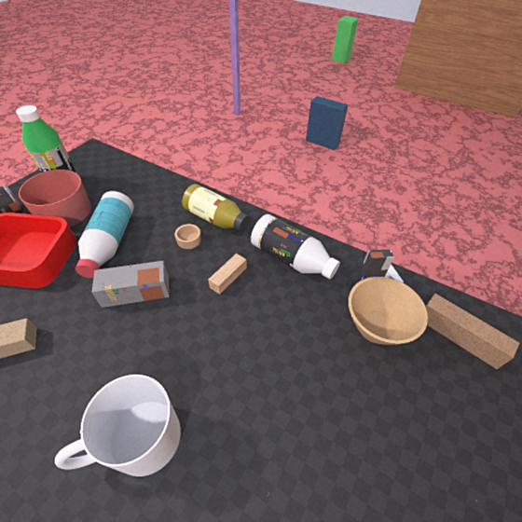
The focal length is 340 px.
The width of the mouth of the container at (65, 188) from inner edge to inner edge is 9.5 cm.
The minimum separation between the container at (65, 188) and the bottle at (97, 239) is 3.4 cm.
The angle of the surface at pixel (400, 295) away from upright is 23 degrees.
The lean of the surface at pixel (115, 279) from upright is 90 degrees.
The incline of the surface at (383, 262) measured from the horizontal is 88 degrees.
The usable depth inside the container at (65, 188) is 5.2 cm.
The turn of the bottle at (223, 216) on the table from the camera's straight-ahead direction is 57 degrees.
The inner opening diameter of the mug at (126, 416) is 7.9 cm.
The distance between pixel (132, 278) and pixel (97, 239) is 9.4 cm.
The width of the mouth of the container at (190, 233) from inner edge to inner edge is 3.5 cm.
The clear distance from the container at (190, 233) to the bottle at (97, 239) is 8.5 cm.
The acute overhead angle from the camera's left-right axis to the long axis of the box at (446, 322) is 42 degrees.
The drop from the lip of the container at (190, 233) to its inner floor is 1.4 cm.
